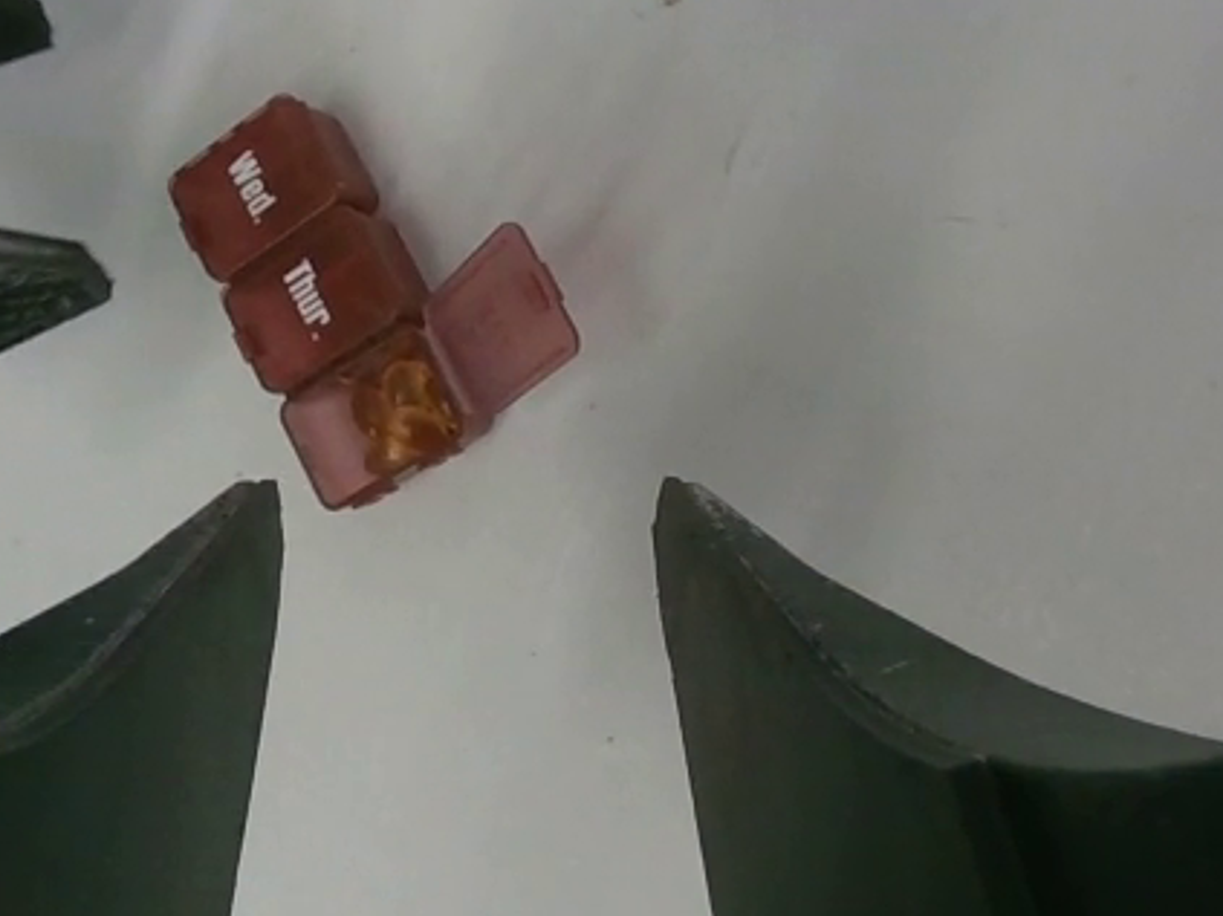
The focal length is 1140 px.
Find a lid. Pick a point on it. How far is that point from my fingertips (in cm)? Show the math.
Where the fingertips would meet: pixel (466, 502), depth ~ 14.9 cm
Lid: pixel (504, 330), depth ~ 21.4 cm
Forward = object depth - fingertip depth = 21.4 - 14.9 = 6.5 cm
Right of the fingertips ~ 0.7 cm
Down from the fingertips ~ -2.5 cm
Distance = sqrt(forward**2 + right**2 + down**2) = sqrt(6.5**2 + 0.7**2 + (-2.5)**2) = 7.0 cm
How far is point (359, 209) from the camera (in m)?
0.249
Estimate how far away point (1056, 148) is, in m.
0.206
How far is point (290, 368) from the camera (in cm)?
24.4
